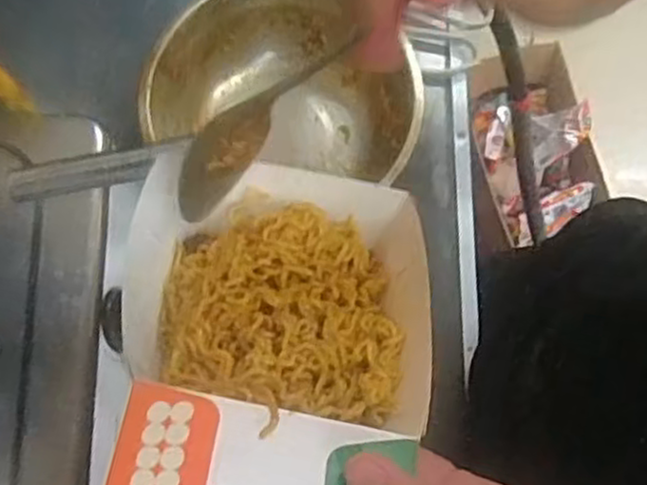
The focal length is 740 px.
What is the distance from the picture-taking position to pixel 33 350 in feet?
1.624

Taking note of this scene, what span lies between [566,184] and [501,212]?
0.122m

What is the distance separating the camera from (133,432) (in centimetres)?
24.2

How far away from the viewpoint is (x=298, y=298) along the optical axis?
0.310 m

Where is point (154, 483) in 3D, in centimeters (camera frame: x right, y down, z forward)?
(-5.4, 7.7, 22.6)

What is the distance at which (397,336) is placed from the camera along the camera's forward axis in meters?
0.310

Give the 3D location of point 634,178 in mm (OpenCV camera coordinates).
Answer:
(543, -106, 1317)

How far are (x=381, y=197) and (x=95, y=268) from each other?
0.250 m

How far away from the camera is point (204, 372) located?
292 millimetres

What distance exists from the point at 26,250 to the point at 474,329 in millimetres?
345

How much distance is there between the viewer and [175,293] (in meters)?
0.318

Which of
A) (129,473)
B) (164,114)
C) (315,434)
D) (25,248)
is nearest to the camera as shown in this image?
(129,473)

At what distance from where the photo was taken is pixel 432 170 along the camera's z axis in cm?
63.5

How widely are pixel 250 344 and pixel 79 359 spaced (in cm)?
23.9

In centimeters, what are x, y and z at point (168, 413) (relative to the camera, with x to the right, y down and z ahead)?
(-5.2, 5.8, 24.3)

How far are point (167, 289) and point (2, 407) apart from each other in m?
0.233

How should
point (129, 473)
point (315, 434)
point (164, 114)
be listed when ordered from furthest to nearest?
point (164, 114) → point (315, 434) → point (129, 473)

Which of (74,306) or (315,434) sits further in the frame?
(74,306)

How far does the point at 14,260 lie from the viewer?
49.5 centimetres

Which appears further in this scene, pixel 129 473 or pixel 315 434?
pixel 315 434

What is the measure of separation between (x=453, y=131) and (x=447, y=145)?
1.3 centimetres

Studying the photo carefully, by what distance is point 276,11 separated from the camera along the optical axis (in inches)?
24.68
